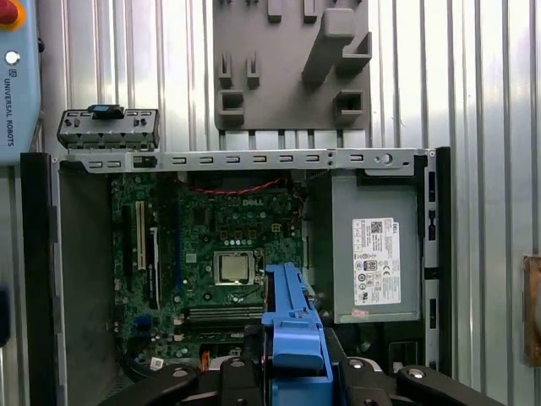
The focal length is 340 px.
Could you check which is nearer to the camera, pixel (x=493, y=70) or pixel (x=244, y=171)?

pixel (x=244, y=171)

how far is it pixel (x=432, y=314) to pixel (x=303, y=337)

8.6 in

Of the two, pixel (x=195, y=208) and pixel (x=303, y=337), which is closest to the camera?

pixel (x=303, y=337)

